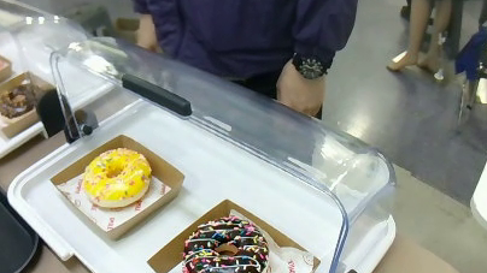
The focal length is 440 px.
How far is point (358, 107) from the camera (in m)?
2.163
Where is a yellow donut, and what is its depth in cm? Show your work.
Location: (117, 178)
Endpoints: (83, 177), (150, 177)
Size in pixels = 150 - 83 = 67 px
Real size: about 9.0 cm
Depth = focal length * real size / size in pixels = 440 * 9.0 / 67 = 59.1 cm
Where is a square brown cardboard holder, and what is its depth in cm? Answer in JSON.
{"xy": [165, 172], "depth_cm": 58.2}
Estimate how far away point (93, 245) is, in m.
0.530
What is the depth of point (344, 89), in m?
2.297
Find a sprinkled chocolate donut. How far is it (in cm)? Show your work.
Location: (227, 250)
Endpoints: (186, 267), (266, 245)
Size in pixels = sqrt((266 - 186)^2 + (267 - 245)^2) = 83 px
Real size: about 9.0 cm
Depth = focal length * real size / size in pixels = 440 * 9.0 / 83 = 47.7 cm
